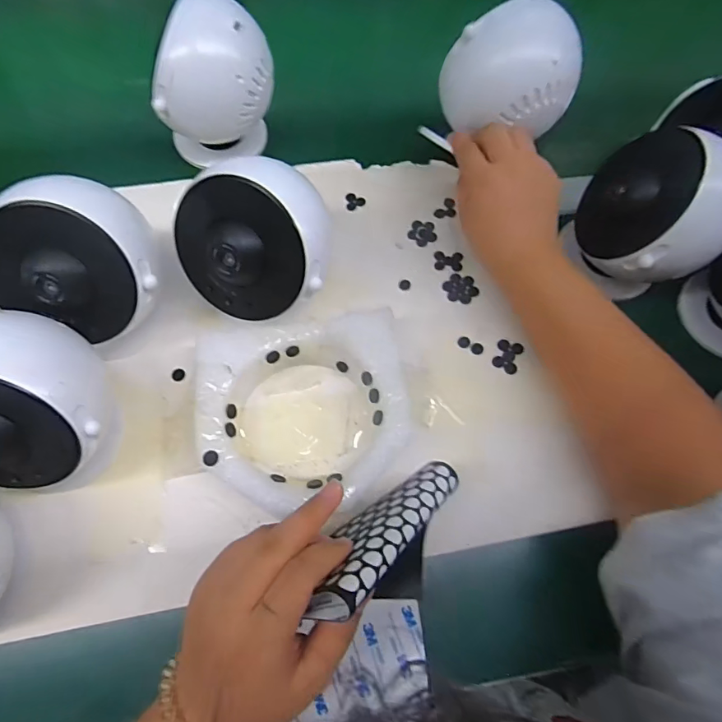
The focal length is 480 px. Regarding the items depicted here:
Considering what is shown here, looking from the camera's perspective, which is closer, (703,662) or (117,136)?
(703,662)

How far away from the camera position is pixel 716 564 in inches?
9.27

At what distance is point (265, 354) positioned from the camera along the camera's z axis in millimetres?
342

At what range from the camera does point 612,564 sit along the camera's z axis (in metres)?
0.290

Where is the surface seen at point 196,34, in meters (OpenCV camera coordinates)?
(-0.123, -0.240, 0.352)

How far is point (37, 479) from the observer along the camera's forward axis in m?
0.288

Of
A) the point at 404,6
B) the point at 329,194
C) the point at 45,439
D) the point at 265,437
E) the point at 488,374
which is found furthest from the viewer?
the point at 404,6

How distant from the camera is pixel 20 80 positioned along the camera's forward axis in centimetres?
102.1

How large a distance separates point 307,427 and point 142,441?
0.396ft

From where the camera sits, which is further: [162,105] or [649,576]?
[162,105]

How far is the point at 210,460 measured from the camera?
12.11 inches

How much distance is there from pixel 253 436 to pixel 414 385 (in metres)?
0.130

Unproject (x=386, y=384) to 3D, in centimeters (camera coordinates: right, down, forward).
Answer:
(1.6, 1.8, 34.0)

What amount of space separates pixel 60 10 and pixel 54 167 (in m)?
0.334

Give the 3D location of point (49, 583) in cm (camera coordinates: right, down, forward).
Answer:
(-20.0, 14.3, 29.5)

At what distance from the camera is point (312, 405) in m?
0.367

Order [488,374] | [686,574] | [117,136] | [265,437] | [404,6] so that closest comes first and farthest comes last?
[686,574] → [265,437] → [488,374] → [404,6] → [117,136]

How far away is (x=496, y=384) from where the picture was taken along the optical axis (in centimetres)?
39.0

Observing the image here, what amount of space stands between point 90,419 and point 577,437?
316mm

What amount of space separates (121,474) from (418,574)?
0.716 ft

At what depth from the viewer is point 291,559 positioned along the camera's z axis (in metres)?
0.227

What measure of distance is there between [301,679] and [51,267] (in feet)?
0.889

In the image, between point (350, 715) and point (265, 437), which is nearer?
point (350, 715)
